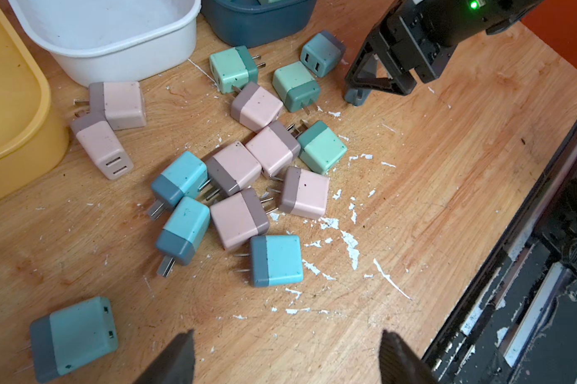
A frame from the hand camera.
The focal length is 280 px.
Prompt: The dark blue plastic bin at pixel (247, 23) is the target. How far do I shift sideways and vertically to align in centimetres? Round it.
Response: left by 4 cm / up by 10 cm

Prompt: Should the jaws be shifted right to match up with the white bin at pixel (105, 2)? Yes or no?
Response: no

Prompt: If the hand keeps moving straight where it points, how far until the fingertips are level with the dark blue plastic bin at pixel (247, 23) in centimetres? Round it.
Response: 30 cm

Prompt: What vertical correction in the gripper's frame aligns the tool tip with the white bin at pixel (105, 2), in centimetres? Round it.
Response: up by 12 cm

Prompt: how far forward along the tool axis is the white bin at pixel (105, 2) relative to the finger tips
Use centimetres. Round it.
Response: 34 cm

